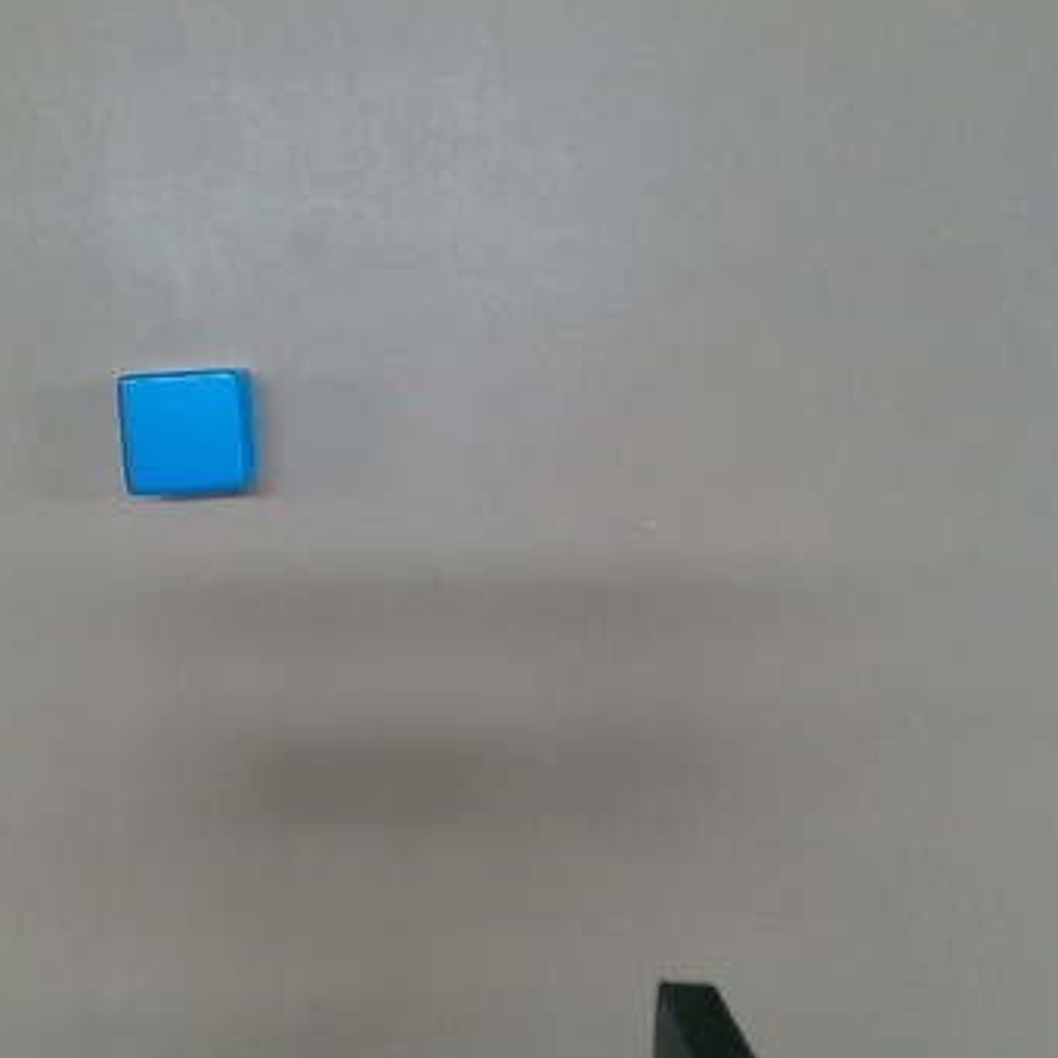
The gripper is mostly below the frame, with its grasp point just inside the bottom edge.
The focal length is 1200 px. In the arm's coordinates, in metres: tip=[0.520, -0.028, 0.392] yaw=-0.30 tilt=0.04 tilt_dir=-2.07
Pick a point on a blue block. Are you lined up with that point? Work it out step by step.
Blue block: pixel (184, 434)
Spot straight below the gripper: (366, 569)
Gap right in the picture ~ -0.075 m
Gap up in the picture ~ 0.065 m
Picture right, in the arm's axes = (cos(yaw), sin(yaw)) = (cos(-0.30), sin(-0.30)) = (0.955, -0.296)
Picture up, in the arm's axes = (-sin(yaw), cos(yaw)) = (0.296, 0.955)
Move = gap right * picture right + gap up * picture up = -0.075 * (0.955, -0.296) + 0.065 * (0.296, 0.955) = (-0.052, 0.084) m
Goal = tip + move = (0.520, -0.028) + (-0.052, 0.084) = (0.468, 0.056) m
Length of the move = sqrt((-0.052)**2 + 0.084**2) = 0.099 m
Lined up (within 0.02 m)? 0.099 >= 0.02, so no
